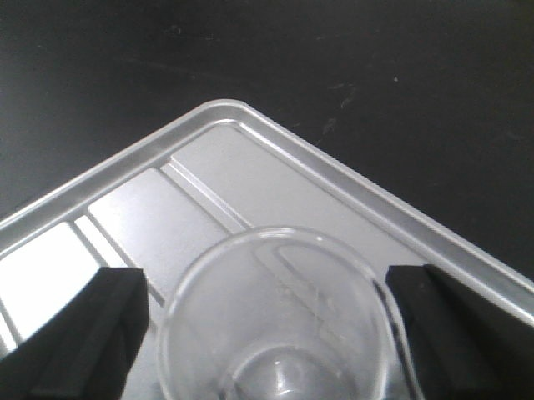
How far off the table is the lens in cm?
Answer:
It's 14.1 centimetres up.
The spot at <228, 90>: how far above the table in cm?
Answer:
Its height is 0.0 centimetres.
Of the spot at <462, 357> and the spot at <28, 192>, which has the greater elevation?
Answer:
The spot at <462, 357> is higher.
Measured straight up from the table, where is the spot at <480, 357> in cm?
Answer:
It's 5.7 centimetres up.
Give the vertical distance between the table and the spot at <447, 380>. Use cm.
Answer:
Its height is 6.0 centimetres.
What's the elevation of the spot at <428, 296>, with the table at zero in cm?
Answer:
It's 5.0 centimetres up.
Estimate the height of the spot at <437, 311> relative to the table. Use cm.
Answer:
It's 5.2 centimetres up.
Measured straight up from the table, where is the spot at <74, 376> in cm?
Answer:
It's 7.1 centimetres up.
